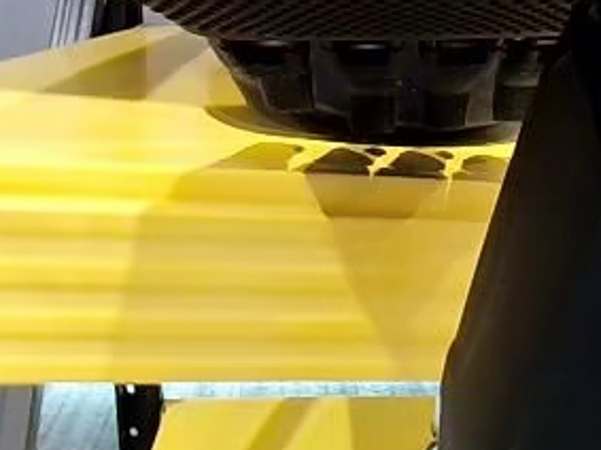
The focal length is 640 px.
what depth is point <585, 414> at Estimated at 76 mm.
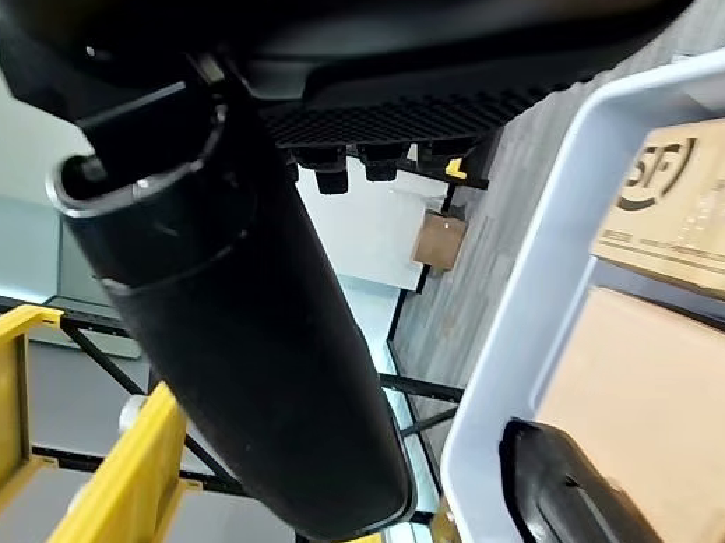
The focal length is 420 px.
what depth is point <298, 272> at Estimated at 64 mm.
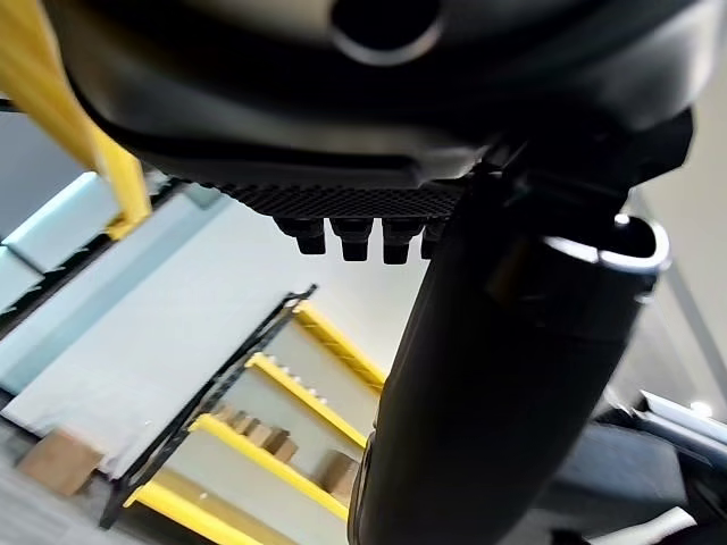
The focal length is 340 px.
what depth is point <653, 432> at Estimated at 186 mm.
